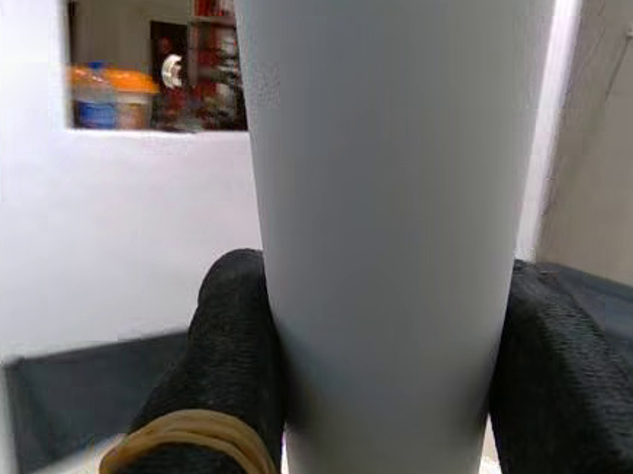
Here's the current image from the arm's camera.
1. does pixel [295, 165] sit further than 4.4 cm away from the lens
yes
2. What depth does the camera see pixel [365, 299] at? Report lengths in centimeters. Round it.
The distance from the camera to pixel [365, 299] is 7 cm.
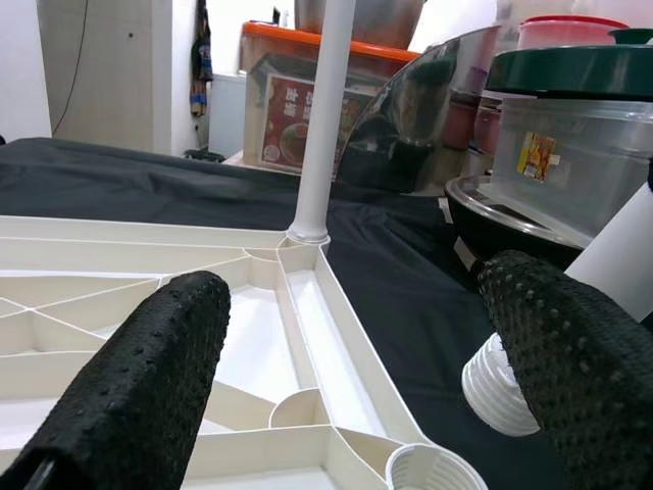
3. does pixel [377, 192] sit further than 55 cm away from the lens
yes
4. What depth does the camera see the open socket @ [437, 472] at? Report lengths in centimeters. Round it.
The distance from the camera to the open socket @ [437, 472] is 18 cm.
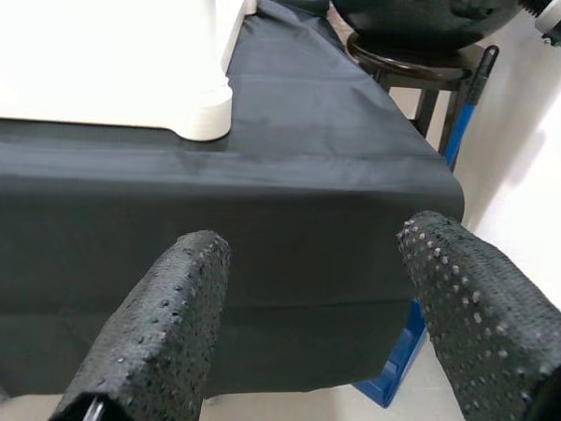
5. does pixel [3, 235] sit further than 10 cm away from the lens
yes
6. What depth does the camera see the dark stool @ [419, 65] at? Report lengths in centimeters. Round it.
The distance from the camera to the dark stool @ [419, 65] is 61 cm.
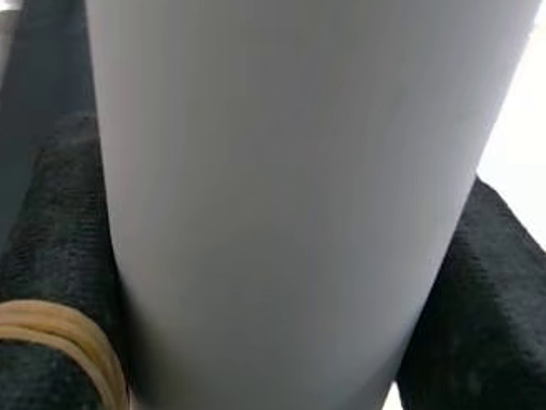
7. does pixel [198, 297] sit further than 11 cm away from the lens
no
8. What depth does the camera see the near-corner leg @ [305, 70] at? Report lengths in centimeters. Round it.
The distance from the camera to the near-corner leg @ [305, 70] is 6 cm.
